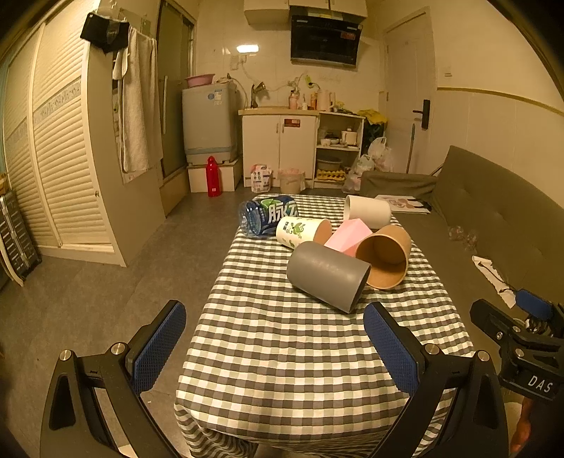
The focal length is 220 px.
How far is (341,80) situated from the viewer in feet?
5.929

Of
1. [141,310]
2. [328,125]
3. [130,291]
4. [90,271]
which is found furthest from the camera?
[328,125]

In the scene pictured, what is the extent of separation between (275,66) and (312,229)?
2.349 metres

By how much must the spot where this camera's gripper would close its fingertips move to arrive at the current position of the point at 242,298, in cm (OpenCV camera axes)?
(-4.3, 4.5, 16.2)

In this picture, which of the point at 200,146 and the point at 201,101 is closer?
the point at 201,101

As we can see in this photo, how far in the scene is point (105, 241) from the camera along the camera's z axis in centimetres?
102.3

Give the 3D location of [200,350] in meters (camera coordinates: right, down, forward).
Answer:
(-0.084, 0.126, 0.218)

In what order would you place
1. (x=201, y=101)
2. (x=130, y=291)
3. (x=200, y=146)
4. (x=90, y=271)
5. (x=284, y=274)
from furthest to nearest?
(x=200, y=146)
(x=201, y=101)
(x=90, y=271)
(x=130, y=291)
(x=284, y=274)

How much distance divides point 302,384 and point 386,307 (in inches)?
6.54

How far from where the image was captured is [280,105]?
202.0 cm

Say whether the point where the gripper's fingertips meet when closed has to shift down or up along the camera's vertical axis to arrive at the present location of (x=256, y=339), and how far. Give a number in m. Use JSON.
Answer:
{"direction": "down", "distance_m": 0.080}

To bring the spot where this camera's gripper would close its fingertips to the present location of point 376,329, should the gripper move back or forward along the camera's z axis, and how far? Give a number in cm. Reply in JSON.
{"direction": "back", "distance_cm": 3.9}

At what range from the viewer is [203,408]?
0.519ft

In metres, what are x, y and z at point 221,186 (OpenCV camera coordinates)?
(-0.505, -0.534, 2.029)

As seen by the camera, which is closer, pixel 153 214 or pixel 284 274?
pixel 284 274

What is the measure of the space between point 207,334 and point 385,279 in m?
0.277

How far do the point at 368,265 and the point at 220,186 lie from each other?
6.465 feet

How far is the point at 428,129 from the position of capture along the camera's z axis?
3.925 feet

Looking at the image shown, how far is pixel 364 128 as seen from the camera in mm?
1870

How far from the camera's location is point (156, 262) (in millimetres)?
1130

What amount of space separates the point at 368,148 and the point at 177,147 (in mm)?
1891

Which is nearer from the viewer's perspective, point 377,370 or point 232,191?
point 377,370

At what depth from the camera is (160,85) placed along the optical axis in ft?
3.929

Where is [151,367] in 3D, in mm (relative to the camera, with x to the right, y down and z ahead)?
(-49, 51, 66)

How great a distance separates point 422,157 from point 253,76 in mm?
1857

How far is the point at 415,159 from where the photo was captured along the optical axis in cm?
144.9

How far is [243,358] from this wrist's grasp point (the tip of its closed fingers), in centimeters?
13.1
